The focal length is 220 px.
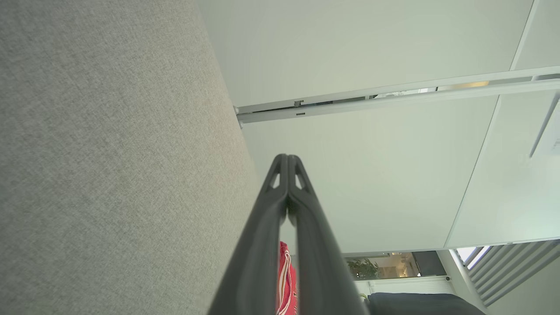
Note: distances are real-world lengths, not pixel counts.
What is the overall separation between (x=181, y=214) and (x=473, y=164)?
3.533 feet

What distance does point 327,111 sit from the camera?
80.6 cm

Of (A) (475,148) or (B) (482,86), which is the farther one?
(A) (475,148)

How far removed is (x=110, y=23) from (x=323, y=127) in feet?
2.447

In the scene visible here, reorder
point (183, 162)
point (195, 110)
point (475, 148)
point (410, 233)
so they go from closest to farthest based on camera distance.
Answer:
point (183, 162), point (195, 110), point (475, 148), point (410, 233)

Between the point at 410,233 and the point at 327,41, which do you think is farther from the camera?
the point at 410,233

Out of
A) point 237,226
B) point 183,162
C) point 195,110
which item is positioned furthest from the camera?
point 237,226

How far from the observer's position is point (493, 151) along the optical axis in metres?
0.790

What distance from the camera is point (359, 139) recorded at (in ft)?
2.791

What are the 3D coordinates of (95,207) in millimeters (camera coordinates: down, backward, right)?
(42, -150, -134)

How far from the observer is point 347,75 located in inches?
28.04

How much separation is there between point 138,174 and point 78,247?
0.068m

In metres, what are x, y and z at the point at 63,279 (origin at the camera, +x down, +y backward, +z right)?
(0.084, -0.128, -0.139)

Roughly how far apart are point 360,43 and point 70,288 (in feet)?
2.530

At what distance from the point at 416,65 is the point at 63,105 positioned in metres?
0.815

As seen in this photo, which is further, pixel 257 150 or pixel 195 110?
pixel 257 150

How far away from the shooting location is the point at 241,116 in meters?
0.859

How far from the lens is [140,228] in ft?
0.609

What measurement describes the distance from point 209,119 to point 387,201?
38.12 inches

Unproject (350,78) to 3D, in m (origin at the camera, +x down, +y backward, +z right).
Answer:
(-0.240, -0.717, 0.241)

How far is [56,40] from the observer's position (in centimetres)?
13.0

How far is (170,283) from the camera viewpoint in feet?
0.703

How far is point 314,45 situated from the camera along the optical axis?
2.225ft
